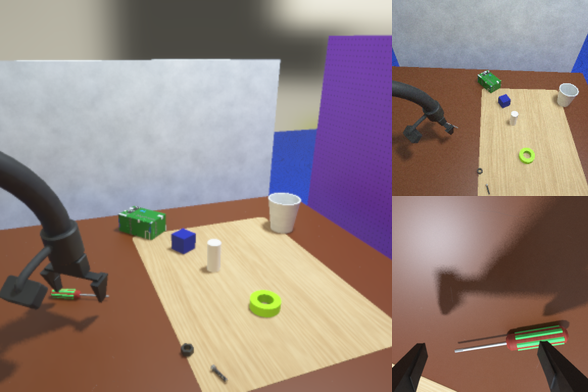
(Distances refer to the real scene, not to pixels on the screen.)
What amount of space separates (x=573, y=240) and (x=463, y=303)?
0.326ft

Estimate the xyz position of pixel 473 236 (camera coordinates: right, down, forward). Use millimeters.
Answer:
(-11, -39, 109)

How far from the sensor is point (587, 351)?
0.195 metres

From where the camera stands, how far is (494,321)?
0.161m

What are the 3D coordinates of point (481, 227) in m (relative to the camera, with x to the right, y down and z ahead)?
(-0.006, -0.044, 0.105)

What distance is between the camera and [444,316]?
15.5cm

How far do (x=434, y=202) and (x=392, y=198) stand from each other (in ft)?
0.081

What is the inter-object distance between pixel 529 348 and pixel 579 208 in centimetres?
12.3

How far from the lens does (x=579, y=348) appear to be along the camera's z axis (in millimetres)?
192

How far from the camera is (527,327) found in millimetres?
167

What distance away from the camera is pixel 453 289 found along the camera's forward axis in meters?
0.136

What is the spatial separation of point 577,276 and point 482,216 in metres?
0.087

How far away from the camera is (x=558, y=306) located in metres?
0.150

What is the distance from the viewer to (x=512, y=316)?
157 millimetres

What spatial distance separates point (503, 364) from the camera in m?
0.211

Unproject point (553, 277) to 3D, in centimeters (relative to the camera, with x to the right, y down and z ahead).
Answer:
(5.1, -1.3, 13.1)
